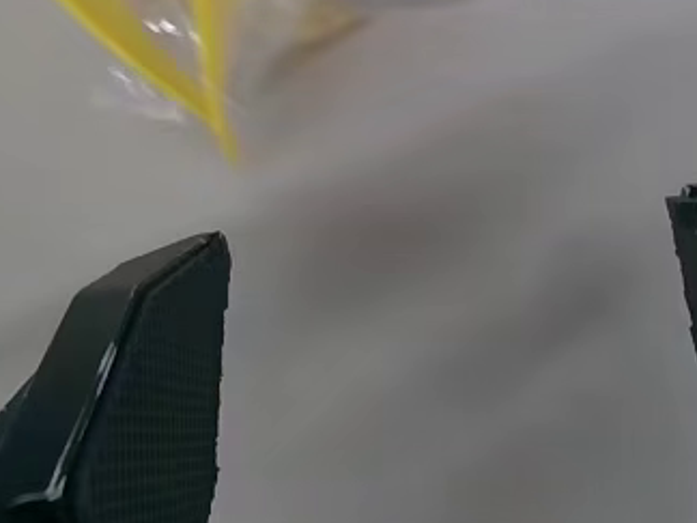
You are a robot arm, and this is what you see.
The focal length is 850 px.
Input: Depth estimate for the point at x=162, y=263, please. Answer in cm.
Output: 8.8 centimeters.
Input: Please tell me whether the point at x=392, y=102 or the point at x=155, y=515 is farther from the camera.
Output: The point at x=392, y=102.
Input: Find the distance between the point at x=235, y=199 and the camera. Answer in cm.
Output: 15.3 centimeters.
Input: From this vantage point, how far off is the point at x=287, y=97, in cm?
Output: 16.4 centimeters.
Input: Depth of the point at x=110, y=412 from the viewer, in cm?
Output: 6.9 centimeters.
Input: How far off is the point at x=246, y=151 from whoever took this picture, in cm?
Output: 15.7 centimeters.
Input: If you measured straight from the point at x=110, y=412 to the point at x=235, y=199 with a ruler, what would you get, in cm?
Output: 8.7 centimeters.
